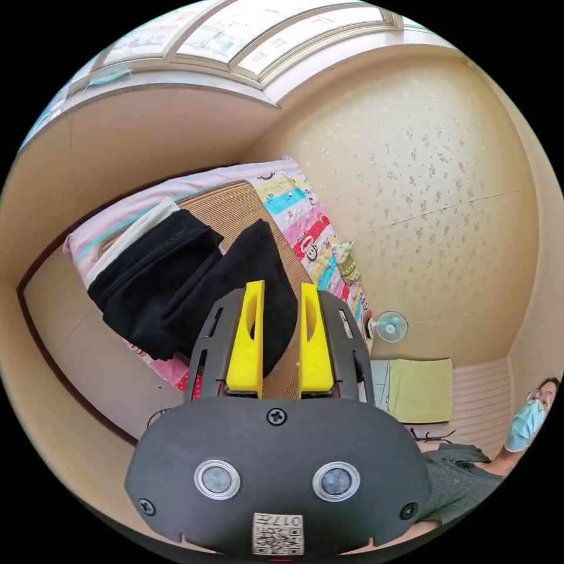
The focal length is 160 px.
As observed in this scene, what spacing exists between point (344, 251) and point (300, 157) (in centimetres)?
92.7

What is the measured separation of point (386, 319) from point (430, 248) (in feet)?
2.799

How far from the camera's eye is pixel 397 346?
2019 millimetres

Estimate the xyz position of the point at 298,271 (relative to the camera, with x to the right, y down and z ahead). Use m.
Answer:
(0.080, -0.098, 0.959)

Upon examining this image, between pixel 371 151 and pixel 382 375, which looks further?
pixel 382 375

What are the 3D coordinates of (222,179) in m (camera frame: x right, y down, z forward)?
(-0.289, -0.505, 0.643)

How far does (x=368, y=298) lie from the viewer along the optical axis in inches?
70.80

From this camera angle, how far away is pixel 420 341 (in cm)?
176.2

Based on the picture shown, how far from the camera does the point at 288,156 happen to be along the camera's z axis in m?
1.215

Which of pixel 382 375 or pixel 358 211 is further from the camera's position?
pixel 382 375

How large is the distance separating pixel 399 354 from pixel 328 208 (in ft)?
7.758

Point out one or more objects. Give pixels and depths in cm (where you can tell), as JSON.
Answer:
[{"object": "mat", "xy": [229, 208], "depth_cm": 66.4}, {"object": "yellow-green covered cabinet", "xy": [420, 388]}, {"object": "patterned sheet", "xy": [305, 223], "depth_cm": 113.4}, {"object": "fan", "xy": [390, 326], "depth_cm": 151.4}]

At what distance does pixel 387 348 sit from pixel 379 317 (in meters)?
0.944

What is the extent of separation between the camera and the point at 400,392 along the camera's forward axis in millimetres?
1715

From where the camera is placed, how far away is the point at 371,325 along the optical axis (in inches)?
69.01

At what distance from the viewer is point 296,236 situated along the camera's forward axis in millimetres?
1024

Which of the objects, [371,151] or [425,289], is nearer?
[371,151]

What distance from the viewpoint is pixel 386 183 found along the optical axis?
1.015m
